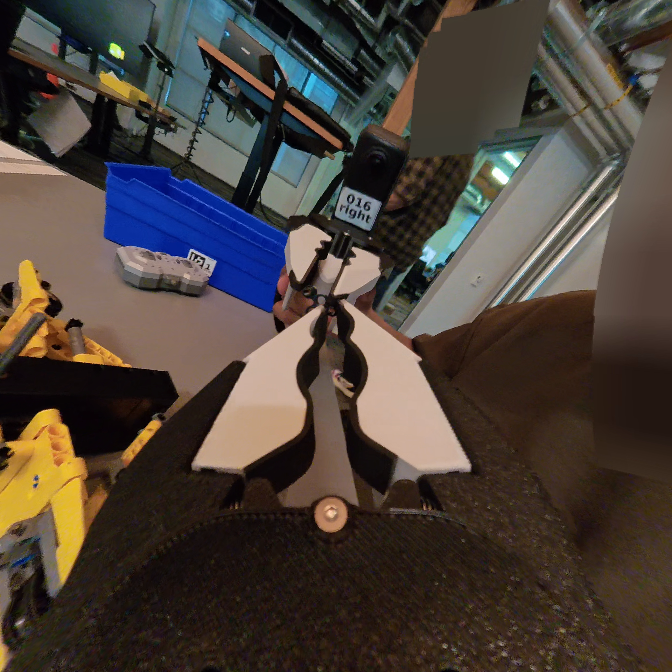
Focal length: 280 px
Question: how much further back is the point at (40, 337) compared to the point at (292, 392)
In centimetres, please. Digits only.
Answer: 6.7

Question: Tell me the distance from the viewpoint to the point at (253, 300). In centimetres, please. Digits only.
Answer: 48.8

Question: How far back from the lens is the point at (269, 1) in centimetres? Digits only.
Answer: 440.8

